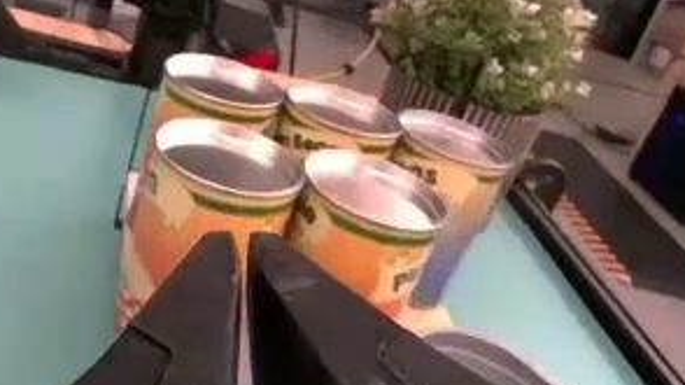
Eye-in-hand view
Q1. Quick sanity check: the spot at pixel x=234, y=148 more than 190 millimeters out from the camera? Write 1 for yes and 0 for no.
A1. 1

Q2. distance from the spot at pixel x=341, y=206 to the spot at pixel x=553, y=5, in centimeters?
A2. About 34.9 centimeters apart.

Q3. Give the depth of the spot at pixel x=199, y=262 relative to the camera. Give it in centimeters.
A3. Its depth is about 9.4 centimeters.

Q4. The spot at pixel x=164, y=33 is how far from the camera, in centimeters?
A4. The camera is 69.4 centimeters from the spot at pixel x=164, y=33.

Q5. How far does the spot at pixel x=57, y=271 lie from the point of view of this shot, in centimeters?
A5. 44.3 centimeters, roughly.

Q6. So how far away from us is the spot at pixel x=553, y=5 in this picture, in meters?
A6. That's 0.601 meters.

